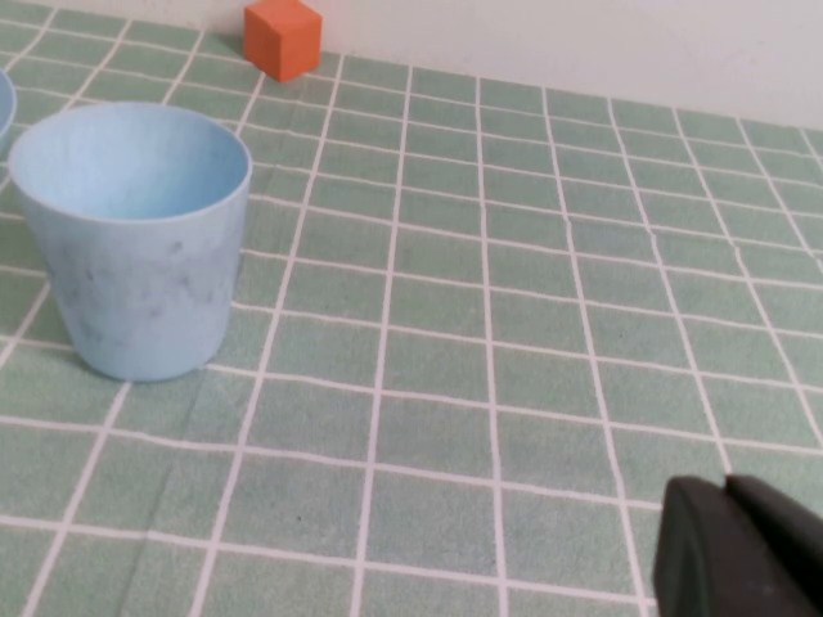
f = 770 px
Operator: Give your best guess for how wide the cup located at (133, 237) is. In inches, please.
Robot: 2.9 inches or so.
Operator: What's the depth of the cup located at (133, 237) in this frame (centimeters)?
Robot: About 25.8 centimeters from the camera.
